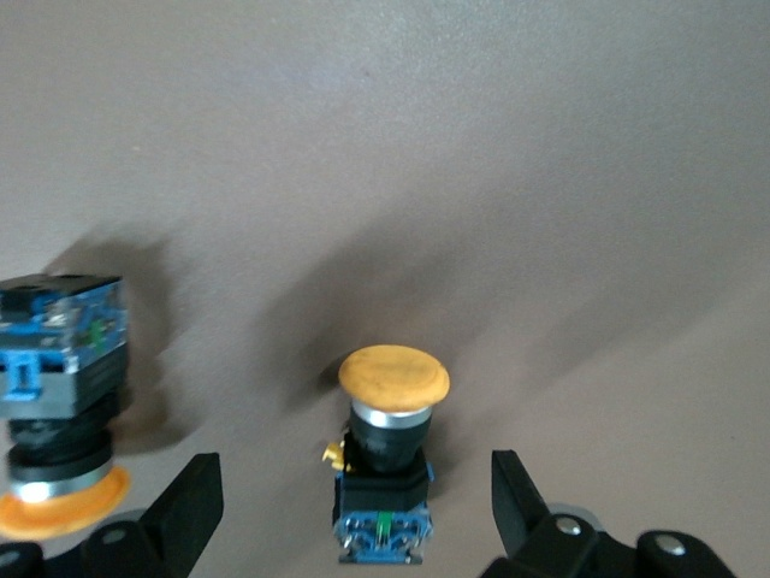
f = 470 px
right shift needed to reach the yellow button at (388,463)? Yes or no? Yes.
